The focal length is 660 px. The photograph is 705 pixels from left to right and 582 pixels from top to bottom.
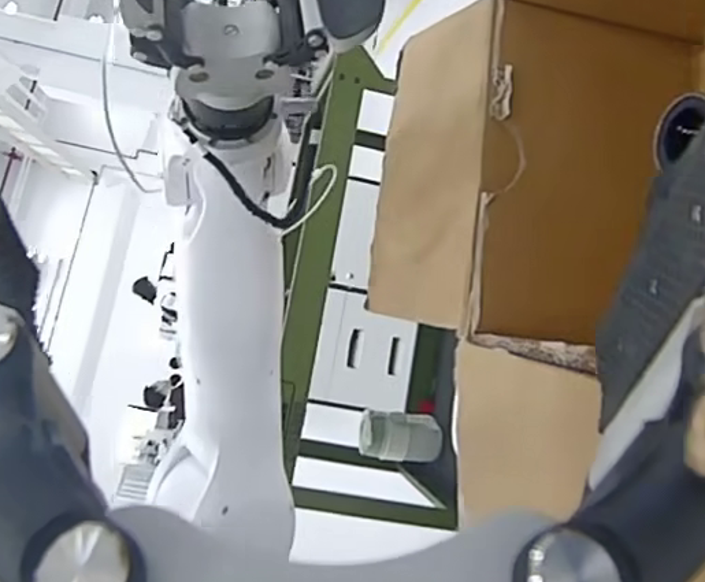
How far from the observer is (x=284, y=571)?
0.216 feet

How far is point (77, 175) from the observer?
6953mm

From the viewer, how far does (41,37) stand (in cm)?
532.3

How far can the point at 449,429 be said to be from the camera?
3.985ft

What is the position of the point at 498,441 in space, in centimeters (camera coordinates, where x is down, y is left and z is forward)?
(7.4, -7.2, 35.5)

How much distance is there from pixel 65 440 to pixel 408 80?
0.513 m

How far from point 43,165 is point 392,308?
7623 millimetres

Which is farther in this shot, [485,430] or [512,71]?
[512,71]

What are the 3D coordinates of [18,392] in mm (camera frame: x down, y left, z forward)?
(12, 40, 80)

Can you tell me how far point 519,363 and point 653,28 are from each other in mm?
264

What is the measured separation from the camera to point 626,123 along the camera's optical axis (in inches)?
17.70

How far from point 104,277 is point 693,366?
6946 millimetres

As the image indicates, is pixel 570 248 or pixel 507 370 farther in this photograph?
pixel 570 248

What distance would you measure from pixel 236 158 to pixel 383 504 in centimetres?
72.1

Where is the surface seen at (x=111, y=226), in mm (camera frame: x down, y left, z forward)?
(-648, 2485, 6619)

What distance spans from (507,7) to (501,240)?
159 mm

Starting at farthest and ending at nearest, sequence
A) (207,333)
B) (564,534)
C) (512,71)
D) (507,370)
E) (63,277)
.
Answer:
(63,277) → (207,333) → (512,71) → (507,370) → (564,534)

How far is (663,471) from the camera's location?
0.073m

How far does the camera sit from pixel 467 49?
0.460 metres

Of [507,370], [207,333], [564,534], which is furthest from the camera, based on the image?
[207,333]

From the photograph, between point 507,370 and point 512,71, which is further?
point 512,71

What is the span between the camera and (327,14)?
1.108ft

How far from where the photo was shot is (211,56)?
0.353 m
